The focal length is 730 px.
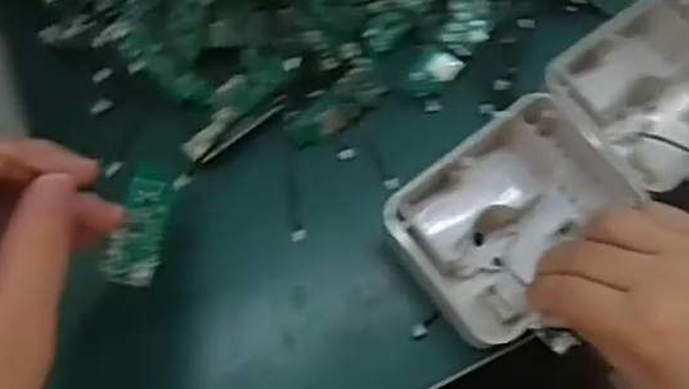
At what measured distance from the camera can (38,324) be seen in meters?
0.286

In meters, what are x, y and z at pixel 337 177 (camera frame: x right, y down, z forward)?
(-0.003, -0.011, 0.449)

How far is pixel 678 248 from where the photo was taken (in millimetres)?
334

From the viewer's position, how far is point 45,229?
11.25 inches

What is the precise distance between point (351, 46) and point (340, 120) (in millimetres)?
47

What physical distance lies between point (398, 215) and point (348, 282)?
58 mm

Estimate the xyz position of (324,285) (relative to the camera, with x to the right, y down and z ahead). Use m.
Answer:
(-0.010, 0.052, 0.431)

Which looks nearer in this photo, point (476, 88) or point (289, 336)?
point (289, 336)

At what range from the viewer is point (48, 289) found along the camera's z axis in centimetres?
28.8

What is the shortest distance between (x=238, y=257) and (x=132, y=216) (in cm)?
7.5

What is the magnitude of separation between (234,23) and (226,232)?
0.428 ft

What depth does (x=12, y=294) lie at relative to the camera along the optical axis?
277mm

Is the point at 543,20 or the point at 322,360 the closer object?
the point at 322,360

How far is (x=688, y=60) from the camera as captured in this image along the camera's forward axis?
45.2 cm

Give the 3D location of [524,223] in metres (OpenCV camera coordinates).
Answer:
(0.109, 0.017, 0.433)

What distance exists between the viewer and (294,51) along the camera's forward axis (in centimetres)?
45.0

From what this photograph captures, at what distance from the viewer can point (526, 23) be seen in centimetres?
46.5

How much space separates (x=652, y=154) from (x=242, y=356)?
27.3 centimetres

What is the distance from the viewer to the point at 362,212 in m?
0.446

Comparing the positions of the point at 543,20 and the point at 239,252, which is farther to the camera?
the point at 543,20

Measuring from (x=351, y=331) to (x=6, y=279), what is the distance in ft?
0.666
